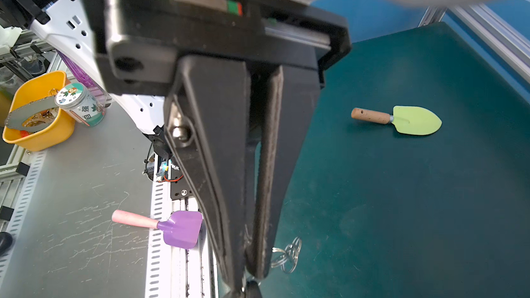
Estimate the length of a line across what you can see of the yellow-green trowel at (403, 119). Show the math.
Actual span ≈ 19.8 cm
Edge pixels: (351, 114), (441, 123)
Span in the image = sqrt((441 - 351)^2 + (123 - 114)^2) = 90 px
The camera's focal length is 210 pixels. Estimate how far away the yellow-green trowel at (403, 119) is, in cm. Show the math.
Depth = focal length * actual span / span in the image = 210 * 19.8 / 90 = 46.2 cm
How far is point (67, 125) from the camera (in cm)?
60.1
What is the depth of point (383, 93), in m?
0.536
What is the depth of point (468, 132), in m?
0.458
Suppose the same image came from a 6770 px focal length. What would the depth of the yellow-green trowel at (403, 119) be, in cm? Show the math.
Depth = focal length * actual span / span in the image = 6770 * 19.8 / 90 = 1489.4 cm
